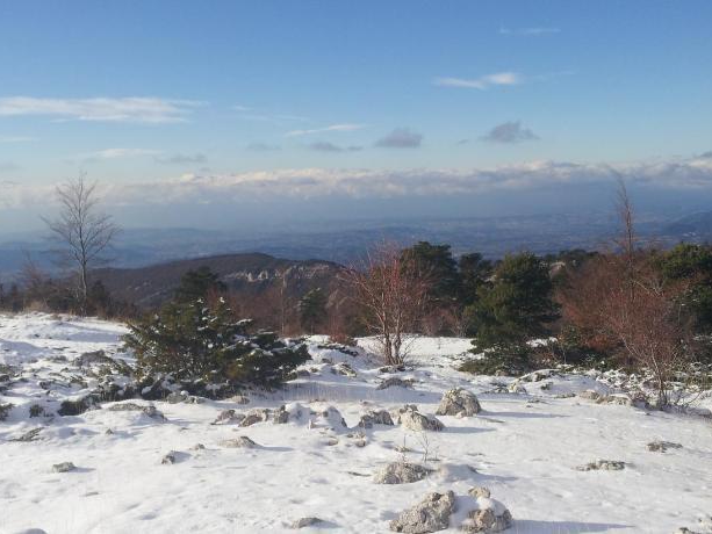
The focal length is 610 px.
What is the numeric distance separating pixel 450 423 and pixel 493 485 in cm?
325

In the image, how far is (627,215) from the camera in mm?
24981

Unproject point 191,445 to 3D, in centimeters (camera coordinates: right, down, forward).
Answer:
(-221, 239, 803)

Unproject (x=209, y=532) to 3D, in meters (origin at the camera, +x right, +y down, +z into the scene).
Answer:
(-1.22, 2.22, 5.02)

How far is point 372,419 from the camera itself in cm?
934

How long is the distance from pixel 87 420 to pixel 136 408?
0.80m

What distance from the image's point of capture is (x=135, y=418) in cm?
957

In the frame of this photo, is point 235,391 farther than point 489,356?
No

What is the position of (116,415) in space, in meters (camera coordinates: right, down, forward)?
(-3.93, 2.43, 9.80)

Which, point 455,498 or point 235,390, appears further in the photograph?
point 235,390

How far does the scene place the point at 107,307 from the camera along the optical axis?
87.7 ft

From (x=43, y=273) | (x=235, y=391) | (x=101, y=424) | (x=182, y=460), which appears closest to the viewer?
(x=182, y=460)

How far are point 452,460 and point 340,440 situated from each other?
63.1 inches

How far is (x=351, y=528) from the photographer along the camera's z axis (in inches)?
200

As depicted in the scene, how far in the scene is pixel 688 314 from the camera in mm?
17333

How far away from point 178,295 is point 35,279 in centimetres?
1501

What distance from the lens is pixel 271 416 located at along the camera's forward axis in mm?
9658

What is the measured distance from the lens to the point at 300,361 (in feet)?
42.0

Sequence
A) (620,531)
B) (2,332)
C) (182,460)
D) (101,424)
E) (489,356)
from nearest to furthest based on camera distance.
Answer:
(620,531), (182,460), (101,424), (2,332), (489,356)

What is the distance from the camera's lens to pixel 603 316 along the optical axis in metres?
16.9

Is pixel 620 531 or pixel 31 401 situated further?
pixel 31 401

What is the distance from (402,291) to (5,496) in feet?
44.5

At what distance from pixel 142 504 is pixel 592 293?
69.2ft
